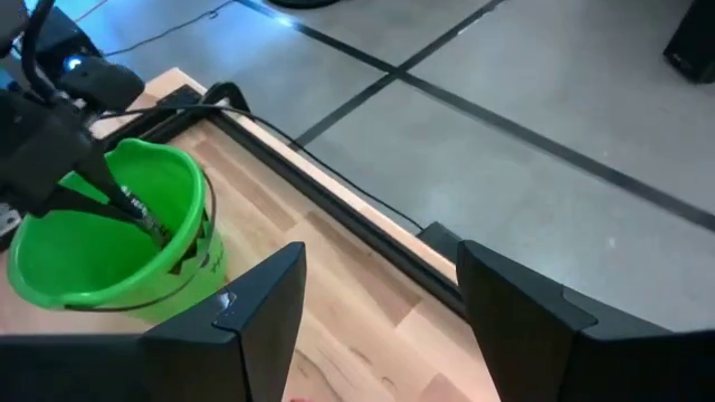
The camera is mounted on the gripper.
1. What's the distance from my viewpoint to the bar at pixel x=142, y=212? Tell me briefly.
0.34 m or so.
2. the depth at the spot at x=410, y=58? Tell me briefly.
Approximately 2.04 m.
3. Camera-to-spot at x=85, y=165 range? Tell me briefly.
About 0.28 m.
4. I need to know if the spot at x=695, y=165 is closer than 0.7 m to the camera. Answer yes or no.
no
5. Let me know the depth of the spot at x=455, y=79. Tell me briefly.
Estimated at 1.89 m.
